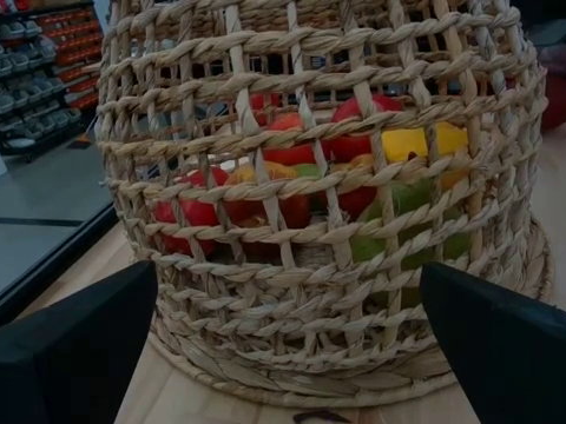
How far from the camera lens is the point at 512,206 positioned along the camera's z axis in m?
0.22

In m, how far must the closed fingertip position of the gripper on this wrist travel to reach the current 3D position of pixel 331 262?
0.09

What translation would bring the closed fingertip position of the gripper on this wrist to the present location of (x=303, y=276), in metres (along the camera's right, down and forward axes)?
(0.006, 0.011, 0.079)

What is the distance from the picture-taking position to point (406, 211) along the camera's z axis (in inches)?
7.50

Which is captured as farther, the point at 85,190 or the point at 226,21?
the point at 85,190

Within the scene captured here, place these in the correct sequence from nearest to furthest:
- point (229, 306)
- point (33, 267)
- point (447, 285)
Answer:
1. point (447, 285)
2. point (229, 306)
3. point (33, 267)

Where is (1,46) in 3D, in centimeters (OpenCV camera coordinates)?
(-272.4, -160.6, 353.0)

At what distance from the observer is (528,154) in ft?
0.72

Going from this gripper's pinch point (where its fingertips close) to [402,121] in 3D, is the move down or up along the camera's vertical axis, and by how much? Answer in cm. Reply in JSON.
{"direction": "up", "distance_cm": 6.0}

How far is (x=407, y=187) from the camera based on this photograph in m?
0.19

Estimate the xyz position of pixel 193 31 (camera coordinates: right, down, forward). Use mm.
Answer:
(-46, -92, 193)

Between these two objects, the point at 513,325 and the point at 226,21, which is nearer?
the point at 513,325

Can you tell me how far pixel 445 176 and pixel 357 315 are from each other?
8.2 centimetres

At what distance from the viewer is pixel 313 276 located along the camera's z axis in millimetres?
188

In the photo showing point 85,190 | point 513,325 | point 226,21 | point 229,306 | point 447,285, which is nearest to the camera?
point 513,325

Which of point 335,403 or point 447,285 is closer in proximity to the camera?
point 447,285

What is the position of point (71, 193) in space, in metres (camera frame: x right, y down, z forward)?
(-1.761, -0.152, 3.071)

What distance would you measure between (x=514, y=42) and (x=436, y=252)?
0.12 m

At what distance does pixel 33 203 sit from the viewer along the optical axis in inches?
118.57

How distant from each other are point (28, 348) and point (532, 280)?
317mm

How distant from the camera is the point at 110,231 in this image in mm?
465

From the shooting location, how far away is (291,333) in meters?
0.21

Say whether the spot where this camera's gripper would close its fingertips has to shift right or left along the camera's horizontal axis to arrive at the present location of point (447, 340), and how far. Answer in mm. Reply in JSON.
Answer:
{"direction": "right", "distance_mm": 37}

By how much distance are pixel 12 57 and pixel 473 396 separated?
4739mm

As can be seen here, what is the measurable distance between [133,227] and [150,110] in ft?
0.24

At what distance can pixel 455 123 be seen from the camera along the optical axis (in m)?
0.18
